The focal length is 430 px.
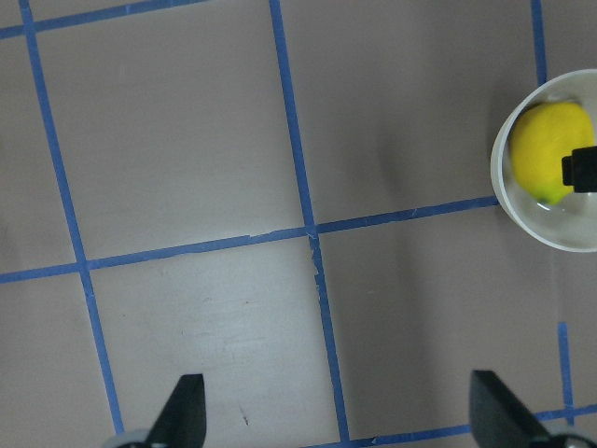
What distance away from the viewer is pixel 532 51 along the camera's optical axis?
0.41 meters

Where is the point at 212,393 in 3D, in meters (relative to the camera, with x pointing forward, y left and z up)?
(0.462, 0.095, -0.179)

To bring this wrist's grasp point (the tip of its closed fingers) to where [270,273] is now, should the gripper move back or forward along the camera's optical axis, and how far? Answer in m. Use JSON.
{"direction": "forward", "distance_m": 0.284}

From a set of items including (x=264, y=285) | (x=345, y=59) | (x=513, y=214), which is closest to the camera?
(x=513, y=214)

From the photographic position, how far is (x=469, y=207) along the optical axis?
43.2cm

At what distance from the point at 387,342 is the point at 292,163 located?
209 millimetres

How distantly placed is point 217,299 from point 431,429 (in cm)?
26.8

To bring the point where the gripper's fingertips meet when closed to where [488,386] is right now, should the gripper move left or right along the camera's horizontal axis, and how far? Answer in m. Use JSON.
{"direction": "right", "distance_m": 0.044}

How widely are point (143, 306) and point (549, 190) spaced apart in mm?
406

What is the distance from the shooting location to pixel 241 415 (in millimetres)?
465

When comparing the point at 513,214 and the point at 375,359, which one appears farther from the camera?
the point at 375,359

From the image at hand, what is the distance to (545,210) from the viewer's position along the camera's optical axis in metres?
0.42

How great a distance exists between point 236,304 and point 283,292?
0.165 ft

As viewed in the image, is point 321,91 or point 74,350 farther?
point 74,350

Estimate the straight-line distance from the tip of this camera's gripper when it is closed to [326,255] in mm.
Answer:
282

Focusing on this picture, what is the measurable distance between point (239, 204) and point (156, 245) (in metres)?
0.10

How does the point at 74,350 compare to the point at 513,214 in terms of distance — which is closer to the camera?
the point at 513,214

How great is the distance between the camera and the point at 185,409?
0.12 metres

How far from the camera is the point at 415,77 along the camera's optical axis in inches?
16.43

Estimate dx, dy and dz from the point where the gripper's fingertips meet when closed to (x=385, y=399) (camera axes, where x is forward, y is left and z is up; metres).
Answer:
(0.300, -0.078, -0.127)

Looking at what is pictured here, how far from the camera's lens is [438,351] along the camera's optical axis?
45.2 centimetres

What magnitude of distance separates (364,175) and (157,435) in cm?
35.0

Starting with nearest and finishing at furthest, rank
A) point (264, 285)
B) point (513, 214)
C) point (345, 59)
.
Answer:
point (513, 214), point (345, 59), point (264, 285)

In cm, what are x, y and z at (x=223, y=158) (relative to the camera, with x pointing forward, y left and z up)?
(42.8, 7.7, 6.7)

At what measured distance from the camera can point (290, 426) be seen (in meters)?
0.47

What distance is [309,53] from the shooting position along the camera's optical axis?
416 millimetres

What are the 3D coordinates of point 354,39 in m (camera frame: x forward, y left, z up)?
(0.414, -0.052, 0.178)
